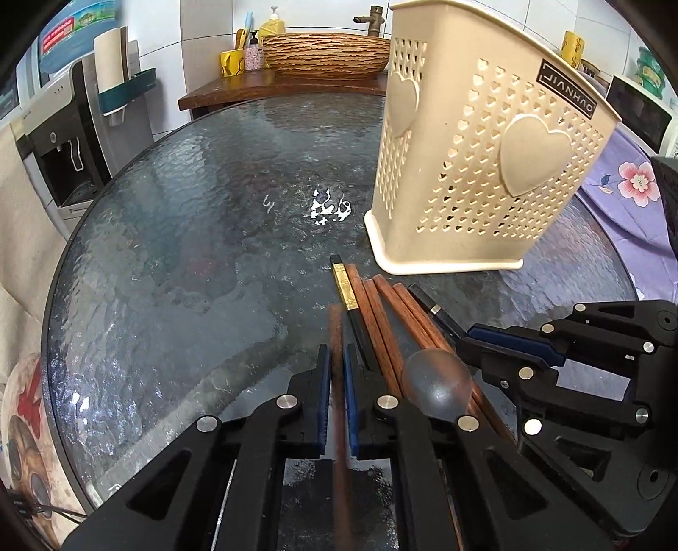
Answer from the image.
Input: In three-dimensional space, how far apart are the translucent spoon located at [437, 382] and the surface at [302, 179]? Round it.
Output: 20 centimetres
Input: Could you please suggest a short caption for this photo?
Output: Robot grippers at a glass table
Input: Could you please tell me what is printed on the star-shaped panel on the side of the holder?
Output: The panel is heart-shaped, and it's plain.
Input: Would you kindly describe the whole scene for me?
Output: Black gripper jaws reach over a round, textured glass table where several chopsticks and a spoon lie together beside a perforated plastic holder. Behind the table are a wooden counter with a carved-looking basin and tap, a water dispenser and white wall tiles. A purple floral cloth is visible on the right.
